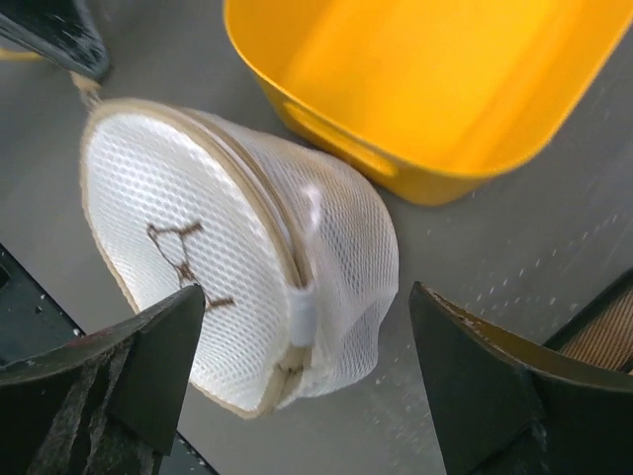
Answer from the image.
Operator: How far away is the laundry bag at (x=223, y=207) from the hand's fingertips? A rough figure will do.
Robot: 5 cm
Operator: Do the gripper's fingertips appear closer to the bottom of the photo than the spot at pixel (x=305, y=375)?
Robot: no
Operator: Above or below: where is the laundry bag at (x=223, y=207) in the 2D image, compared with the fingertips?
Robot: above
